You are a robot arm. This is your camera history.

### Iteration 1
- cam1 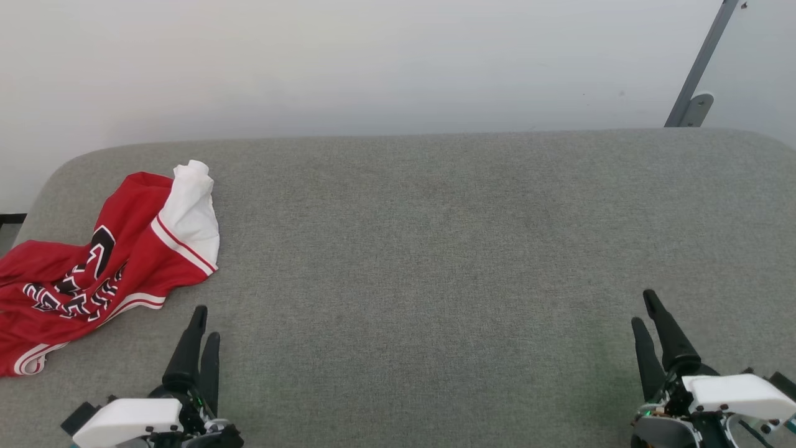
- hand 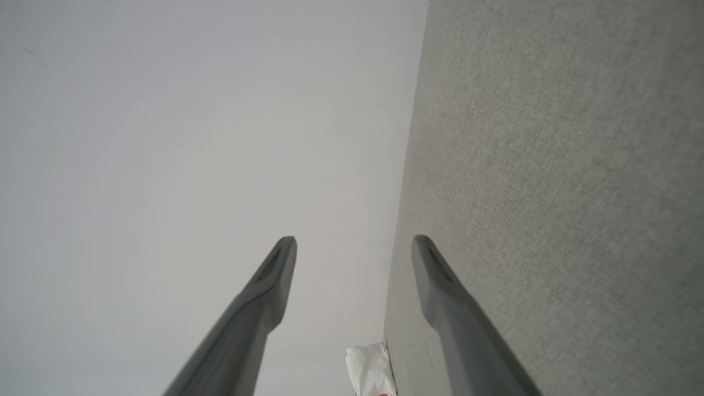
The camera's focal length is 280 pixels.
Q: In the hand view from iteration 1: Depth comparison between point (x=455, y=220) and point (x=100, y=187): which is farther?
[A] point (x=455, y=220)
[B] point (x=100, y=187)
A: B

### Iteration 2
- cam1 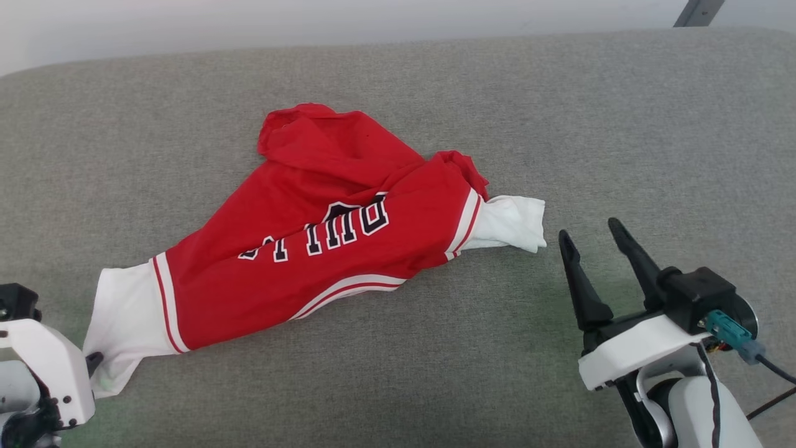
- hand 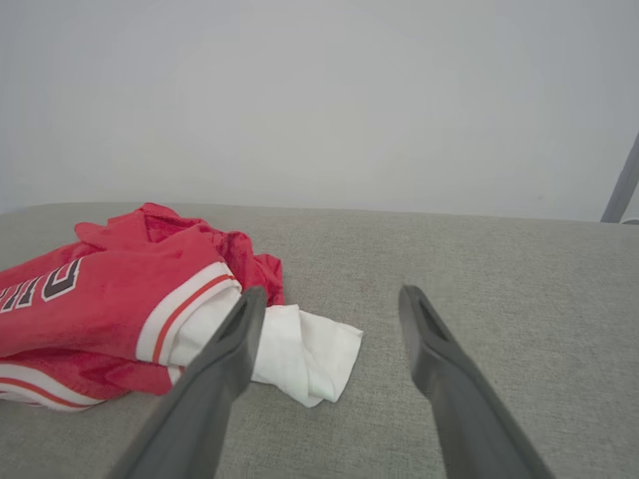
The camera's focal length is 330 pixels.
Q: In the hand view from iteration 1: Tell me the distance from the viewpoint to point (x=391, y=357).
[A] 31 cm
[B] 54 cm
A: B
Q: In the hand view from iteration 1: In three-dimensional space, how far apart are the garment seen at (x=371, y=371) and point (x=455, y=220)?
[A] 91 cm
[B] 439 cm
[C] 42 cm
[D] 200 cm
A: C
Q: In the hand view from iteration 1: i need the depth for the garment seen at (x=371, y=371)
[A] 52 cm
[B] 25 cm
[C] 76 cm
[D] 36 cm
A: A
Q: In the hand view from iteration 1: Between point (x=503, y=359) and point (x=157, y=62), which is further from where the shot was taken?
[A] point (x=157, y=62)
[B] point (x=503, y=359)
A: A
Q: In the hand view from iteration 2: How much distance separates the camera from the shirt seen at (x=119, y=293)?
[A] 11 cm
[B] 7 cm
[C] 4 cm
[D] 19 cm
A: D
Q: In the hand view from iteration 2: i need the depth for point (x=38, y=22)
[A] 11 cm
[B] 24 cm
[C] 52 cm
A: C
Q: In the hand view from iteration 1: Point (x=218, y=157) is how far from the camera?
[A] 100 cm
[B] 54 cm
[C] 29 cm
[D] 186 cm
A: B
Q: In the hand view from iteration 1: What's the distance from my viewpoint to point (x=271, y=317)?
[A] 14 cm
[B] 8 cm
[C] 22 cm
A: B
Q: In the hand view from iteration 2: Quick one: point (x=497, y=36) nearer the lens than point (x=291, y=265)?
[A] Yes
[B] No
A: B
